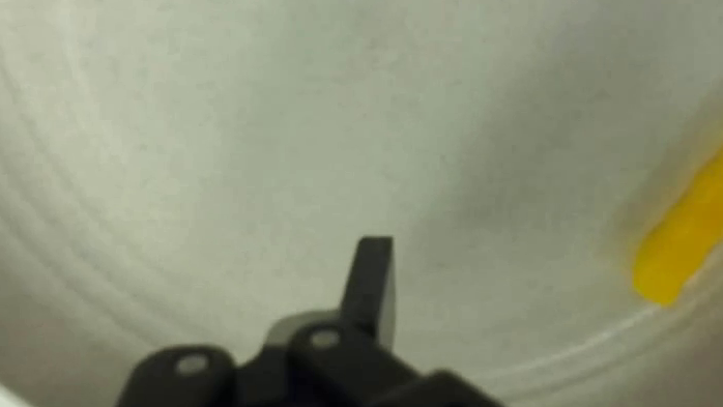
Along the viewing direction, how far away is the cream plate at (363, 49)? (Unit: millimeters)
174 millimeters.
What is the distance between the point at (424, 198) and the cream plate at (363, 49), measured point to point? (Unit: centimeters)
4.1 centimeters.
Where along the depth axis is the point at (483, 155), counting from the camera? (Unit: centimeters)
18.2 centimeters.
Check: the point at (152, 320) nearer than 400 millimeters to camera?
Yep.
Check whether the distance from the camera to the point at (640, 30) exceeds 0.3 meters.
Nope.
